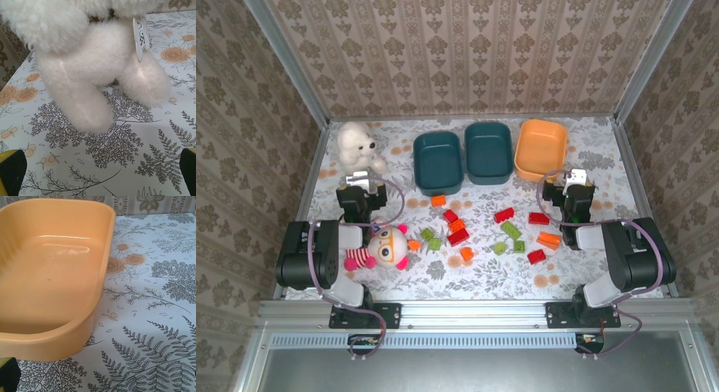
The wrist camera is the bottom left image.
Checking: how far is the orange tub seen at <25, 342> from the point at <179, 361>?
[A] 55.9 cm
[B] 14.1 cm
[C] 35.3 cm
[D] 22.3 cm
B
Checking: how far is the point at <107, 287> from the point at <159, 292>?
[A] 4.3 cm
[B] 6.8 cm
B
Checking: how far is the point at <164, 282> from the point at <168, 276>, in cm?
1.6 cm
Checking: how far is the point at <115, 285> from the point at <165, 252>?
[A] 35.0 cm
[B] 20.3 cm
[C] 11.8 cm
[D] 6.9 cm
C
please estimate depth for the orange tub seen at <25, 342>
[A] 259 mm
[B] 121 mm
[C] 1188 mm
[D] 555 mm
B
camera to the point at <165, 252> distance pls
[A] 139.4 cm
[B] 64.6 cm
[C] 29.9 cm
C
